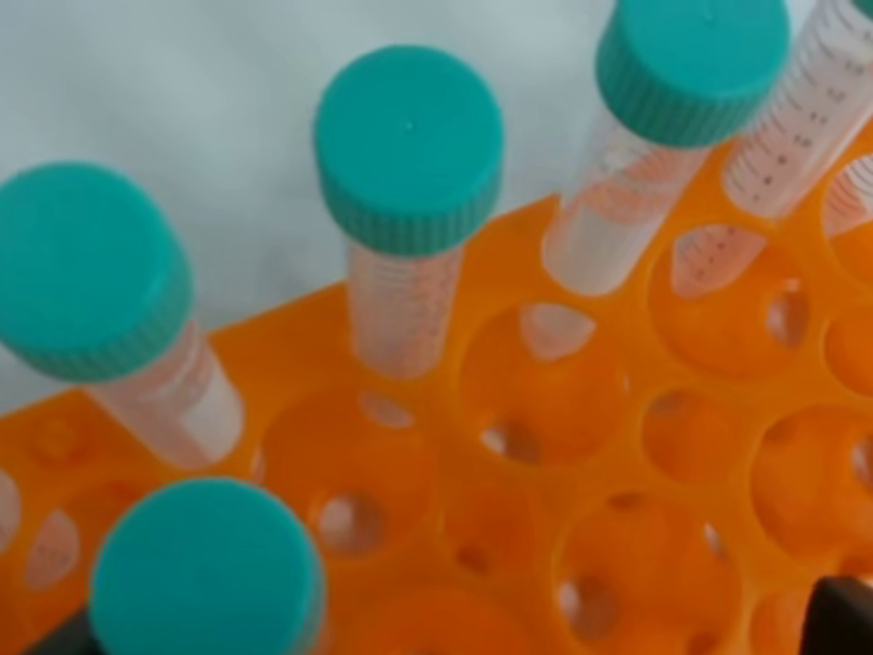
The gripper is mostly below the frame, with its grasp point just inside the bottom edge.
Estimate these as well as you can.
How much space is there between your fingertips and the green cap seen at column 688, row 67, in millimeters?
Roughly 70 mm.
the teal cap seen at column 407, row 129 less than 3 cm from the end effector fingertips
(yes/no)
No.
